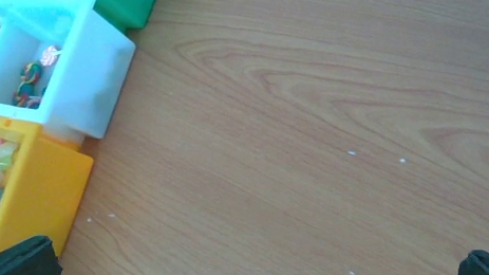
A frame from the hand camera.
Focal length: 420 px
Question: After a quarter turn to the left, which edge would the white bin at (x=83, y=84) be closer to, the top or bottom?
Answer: bottom

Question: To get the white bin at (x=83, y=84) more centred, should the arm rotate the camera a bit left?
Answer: yes

